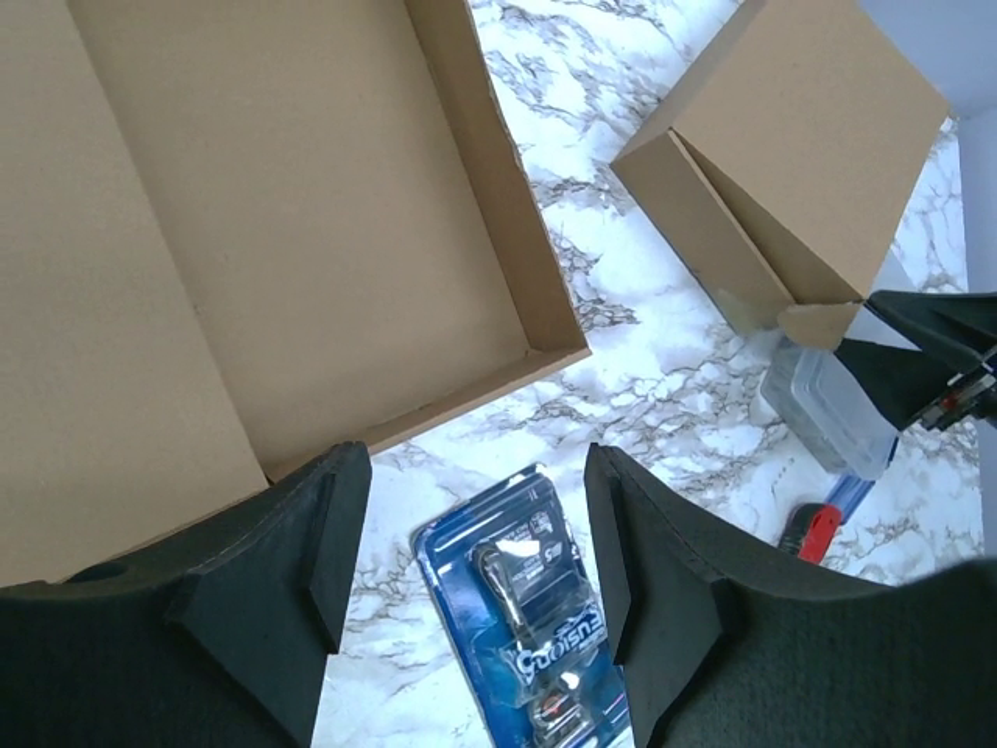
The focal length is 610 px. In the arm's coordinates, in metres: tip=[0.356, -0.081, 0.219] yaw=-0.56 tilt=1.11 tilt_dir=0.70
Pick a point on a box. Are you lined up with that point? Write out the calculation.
Box: pixel (776, 162)
Where the gripper would land if lowered vertically: (289, 464)
Offset right in the picture ≈ 0.302 m
Offset up in the picture ≈ 0.213 m
Picture right, in the arm's axes = (cos(yaw), sin(yaw)) = (cos(-0.56), sin(-0.56)) = (0.847, -0.531)
Picture up, in the arm's axes = (-sin(yaw), cos(yaw)) = (0.531, 0.847)
Move = offset right × picture right + offset up × picture up = 0.302 × (0.847, -0.531) + 0.213 × (0.531, 0.847) = (0.369, 0.020) m
Goal = tip + move = (0.356, -0.081) + (0.369, 0.020) = (0.725, -0.061) m
Length of the move = √(0.369² + 0.020²) = 0.370 m
Lined up (within 0.02 m)? 0.370 ≥ 0.02, so no
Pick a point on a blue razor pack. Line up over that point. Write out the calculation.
Blue razor pack: pixel (500, 561)
Where the gripper would land if lowered vertically: (289, 464)
Offset right in the picture ≈ 0.127 m
Offset up in the picture ≈ -0.057 m
Picture right, in the arm's axes = (cos(yaw), sin(yaw)) = (cos(-0.56), sin(-0.56)) = (0.847, -0.531)
Picture up, in the arm's axes = (-sin(yaw), cos(yaw)) = (0.531, 0.847)
Move = offset right × picture right + offset up × picture up = 0.127 × (0.847, -0.531) + (-0.057) × (0.531, 0.847) = (0.077, -0.116) m
Goal = tip + move = (0.356, -0.081) + (0.077, -0.116) = (0.433, -0.197) m
Length of the move = √(0.077² + (-0.116)²) = 0.139 m
Lined up before moving (within 0.02 m)? 0.139 ≥ 0.02, so no
